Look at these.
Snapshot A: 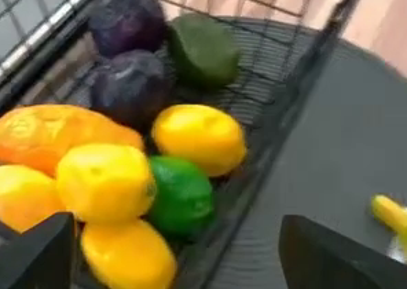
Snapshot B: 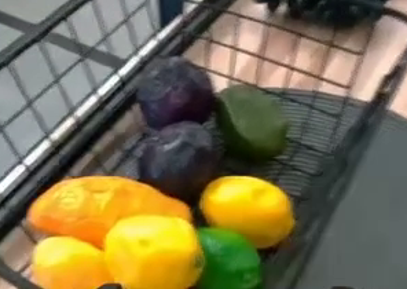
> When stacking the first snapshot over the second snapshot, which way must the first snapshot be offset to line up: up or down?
Down.
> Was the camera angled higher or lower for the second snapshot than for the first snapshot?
Higher.
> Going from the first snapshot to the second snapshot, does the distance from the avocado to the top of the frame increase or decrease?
Increase.
